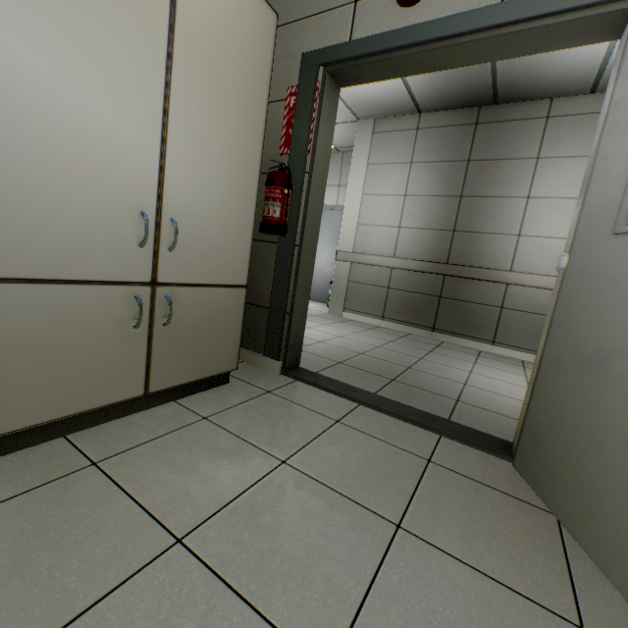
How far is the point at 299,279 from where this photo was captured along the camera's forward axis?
7.38ft

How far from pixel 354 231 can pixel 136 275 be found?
14.6 feet

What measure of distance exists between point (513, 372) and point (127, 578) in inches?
149

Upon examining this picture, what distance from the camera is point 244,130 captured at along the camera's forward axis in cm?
167

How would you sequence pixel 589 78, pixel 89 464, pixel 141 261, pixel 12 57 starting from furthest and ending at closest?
pixel 589 78
pixel 141 261
pixel 89 464
pixel 12 57

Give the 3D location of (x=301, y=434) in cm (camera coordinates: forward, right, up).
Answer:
(157, -6, -60)

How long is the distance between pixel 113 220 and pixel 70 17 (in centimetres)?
62

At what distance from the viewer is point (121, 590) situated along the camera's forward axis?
0.76 metres

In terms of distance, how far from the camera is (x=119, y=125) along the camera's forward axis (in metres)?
1.17

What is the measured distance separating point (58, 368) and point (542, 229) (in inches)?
197

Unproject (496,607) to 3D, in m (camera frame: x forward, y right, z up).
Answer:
(0.85, 0.50, -0.80)

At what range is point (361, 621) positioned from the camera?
0.77 metres

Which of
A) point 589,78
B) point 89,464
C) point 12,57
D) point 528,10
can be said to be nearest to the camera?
point 12,57

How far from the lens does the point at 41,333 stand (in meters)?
1.10

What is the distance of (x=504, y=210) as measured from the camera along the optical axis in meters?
4.25

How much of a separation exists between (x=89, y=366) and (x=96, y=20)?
48.3 inches

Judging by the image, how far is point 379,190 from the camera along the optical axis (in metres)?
5.14

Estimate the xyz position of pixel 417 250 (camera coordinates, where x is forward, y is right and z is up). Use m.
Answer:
(4.87, 1.61, 0.98)

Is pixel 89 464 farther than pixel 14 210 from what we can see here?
Yes

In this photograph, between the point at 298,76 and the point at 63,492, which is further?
the point at 298,76

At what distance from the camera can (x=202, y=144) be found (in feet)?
4.85

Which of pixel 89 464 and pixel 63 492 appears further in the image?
pixel 89 464

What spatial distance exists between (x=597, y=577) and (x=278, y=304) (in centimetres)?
197
